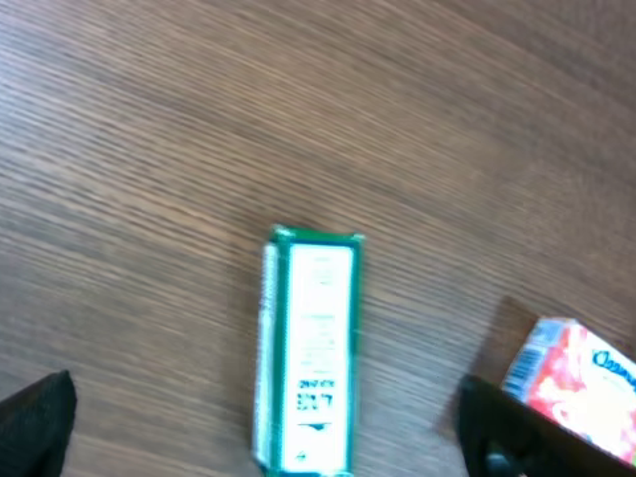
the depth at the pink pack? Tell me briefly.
It's roughly 18.1 cm from the lens.
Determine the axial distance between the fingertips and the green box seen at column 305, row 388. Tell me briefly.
3.7 cm forward.
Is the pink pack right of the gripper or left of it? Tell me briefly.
Right, that's it.
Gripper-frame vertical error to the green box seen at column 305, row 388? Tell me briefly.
It's 3.4 cm down.
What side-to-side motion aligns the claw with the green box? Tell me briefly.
Probably 1.3 cm right.
